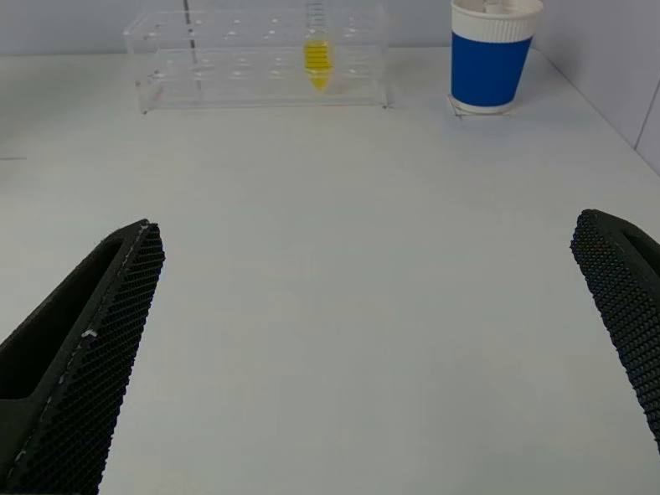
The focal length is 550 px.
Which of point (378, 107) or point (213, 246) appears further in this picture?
point (378, 107)

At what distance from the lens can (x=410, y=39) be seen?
0.664 m

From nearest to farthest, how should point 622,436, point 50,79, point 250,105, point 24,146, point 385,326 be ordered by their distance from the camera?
point 622,436 < point 385,326 < point 24,146 < point 250,105 < point 50,79

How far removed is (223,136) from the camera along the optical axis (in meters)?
0.478

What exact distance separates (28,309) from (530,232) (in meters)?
0.312

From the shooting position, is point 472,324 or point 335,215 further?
point 335,215

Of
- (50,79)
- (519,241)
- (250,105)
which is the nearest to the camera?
(519,241)

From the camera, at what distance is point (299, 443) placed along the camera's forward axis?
0.783ft

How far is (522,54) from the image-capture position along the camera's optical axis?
473mm

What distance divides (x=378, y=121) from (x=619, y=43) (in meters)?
0.216

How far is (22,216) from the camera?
1.254ft

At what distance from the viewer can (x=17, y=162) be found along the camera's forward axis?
0.445 metres

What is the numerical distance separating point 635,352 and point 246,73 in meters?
0.498

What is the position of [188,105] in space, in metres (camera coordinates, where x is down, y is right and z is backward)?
(-0.138, -0.137, -0.530)

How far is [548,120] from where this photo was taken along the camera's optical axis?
19.49 inches

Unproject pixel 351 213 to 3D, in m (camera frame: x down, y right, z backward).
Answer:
(-0.023, 0.015, -0.381)

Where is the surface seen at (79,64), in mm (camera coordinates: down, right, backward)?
(-213, -290, -630)

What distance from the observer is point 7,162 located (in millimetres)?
445

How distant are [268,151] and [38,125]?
22.7 cm

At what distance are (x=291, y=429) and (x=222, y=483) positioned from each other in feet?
0.125

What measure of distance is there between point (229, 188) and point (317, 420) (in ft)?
0.701

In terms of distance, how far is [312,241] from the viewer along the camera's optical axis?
13.97 inches

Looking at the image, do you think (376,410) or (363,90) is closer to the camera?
(376,410)
